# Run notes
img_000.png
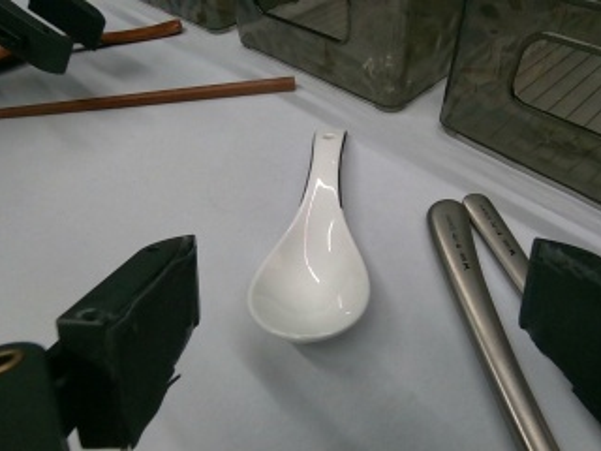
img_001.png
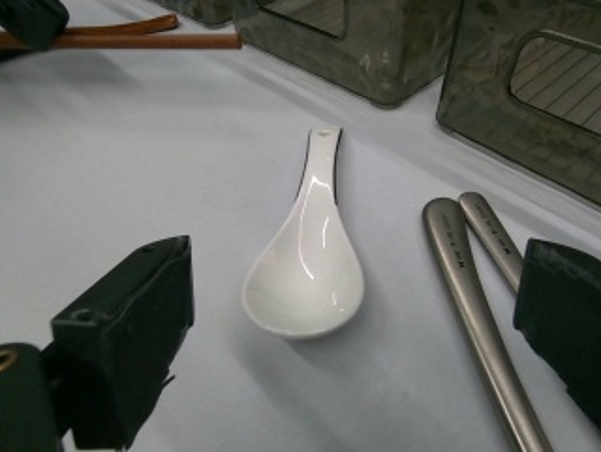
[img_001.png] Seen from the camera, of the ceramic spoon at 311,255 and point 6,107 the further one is point 6,107.
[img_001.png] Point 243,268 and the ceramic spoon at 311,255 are 0.03m apart.
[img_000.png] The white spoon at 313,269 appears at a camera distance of 0.16m.
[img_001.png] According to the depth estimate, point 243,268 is 0.17m from the camera.
